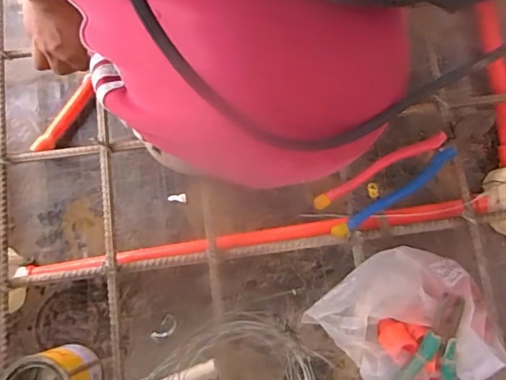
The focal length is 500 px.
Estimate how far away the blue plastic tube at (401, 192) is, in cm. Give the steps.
Endpoints: (338, 236), (455, 149)
True size ≈ 18.2 cm
Size in pixels = √((455 - 338)² + (236 - 149)²) = 146 px
Depth = focal length · true size / size in pixels = 500 · 18.2 / 146 = 62.3 cm
